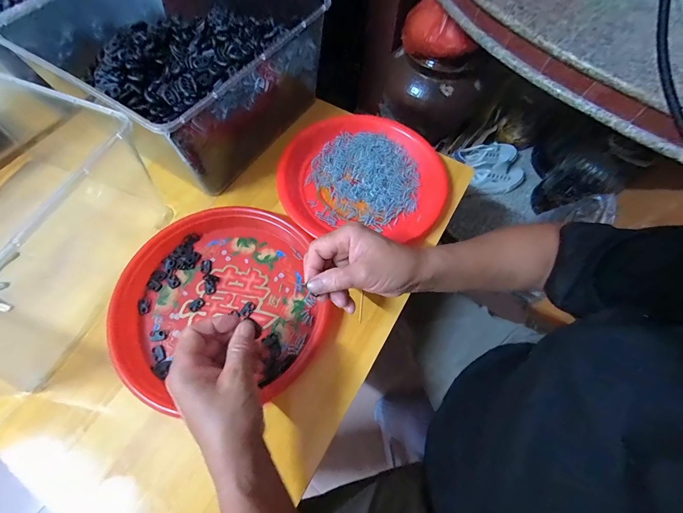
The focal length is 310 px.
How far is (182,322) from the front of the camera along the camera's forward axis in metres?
0.359

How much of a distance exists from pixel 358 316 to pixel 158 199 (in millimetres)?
320

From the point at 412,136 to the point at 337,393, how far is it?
37.5 cm

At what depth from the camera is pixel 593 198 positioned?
718 millimetres

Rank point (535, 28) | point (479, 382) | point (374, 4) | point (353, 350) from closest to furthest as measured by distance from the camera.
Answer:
point (353, 350)
point (479, 382)
point (535, 28)
point (374, 4)

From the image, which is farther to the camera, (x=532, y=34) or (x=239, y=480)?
(x=532, y=34)

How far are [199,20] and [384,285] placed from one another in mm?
457

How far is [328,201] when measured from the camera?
0.437 meters

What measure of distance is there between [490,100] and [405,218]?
745mm

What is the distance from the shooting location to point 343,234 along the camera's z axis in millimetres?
287

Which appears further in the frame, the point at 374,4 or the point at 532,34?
the point at 374,4

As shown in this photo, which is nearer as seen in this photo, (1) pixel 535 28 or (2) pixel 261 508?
(2) pixel 261 508

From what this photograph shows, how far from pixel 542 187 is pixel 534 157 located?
14.6 centimetres

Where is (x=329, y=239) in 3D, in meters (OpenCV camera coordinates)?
(-0.011, -0.016, 0.289)

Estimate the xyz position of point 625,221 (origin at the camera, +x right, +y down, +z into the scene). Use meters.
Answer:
(0.705, -0.086, 0.771)

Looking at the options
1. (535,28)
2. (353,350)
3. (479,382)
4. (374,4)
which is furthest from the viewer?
(374,4)

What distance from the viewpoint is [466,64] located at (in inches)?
32.79

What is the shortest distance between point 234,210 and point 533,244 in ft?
1.187

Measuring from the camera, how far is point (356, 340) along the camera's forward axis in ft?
1.202

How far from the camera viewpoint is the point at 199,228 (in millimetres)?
407

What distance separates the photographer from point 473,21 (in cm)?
55.0

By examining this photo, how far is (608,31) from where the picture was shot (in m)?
0.479

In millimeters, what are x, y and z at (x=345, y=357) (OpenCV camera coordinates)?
(5, 117, 359)
